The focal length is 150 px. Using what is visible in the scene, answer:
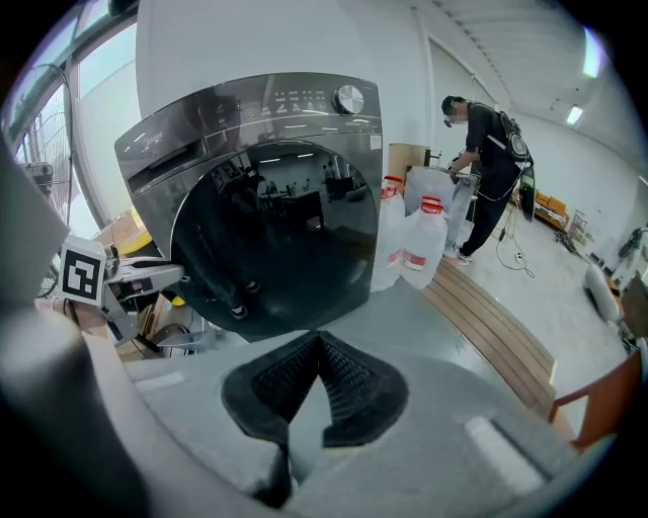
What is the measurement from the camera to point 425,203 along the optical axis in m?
0.647

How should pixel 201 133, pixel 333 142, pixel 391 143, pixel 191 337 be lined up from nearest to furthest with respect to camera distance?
pixel 201 133
pixel 333 142
pixel 191 337
pixel 391 143

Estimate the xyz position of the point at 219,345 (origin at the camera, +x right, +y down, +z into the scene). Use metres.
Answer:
(-0.499, 0.442, 0.599)

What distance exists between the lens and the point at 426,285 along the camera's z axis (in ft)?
2.859

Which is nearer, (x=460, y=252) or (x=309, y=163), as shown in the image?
(x=309, y=163)

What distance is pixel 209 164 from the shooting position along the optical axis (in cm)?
21.1

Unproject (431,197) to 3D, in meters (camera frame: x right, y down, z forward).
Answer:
(0.614, -0.319, 0.712)

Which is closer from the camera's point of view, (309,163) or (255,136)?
(255,136)

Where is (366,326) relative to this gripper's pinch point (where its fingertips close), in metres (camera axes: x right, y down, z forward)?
(0.206, 0.265, 0.524)

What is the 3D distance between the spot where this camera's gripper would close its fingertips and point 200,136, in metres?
0.334

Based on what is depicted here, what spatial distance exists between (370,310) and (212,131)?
2.669 ft

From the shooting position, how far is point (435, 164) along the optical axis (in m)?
1.233

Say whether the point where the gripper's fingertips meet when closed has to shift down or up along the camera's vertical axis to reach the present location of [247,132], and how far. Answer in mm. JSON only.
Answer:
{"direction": "up", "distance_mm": 268}

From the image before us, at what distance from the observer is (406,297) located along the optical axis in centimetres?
71.8

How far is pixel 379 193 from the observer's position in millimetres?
400

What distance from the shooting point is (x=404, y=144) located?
1.108m

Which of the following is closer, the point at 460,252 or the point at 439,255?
the point at 439,255

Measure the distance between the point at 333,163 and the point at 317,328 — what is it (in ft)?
2.028

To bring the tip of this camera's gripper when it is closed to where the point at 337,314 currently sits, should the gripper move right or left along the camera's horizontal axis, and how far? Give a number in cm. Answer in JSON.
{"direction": "right", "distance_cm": 7.8}

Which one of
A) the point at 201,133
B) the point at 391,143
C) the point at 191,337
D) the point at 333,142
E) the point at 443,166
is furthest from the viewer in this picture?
the point at 443,166

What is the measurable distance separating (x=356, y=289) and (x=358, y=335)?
20.2 cm

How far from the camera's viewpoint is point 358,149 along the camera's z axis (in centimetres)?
30.7

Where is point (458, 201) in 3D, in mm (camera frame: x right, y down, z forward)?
(1160, -453, 1000)

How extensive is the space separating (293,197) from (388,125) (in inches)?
52.75

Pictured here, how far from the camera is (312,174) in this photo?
28.2 cm

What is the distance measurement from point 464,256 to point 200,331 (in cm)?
216.1

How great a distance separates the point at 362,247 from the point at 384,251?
22.1 cm
